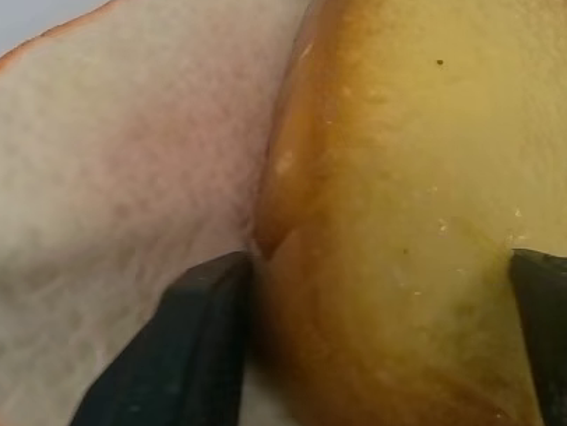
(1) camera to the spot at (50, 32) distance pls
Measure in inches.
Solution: About 5.0 inches
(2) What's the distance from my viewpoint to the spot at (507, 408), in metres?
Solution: About 0.091 metres
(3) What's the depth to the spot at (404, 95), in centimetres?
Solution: About 10.4 centimetres
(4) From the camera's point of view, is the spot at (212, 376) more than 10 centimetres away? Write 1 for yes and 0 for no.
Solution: 0
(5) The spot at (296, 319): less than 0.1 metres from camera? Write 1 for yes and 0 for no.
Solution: 1
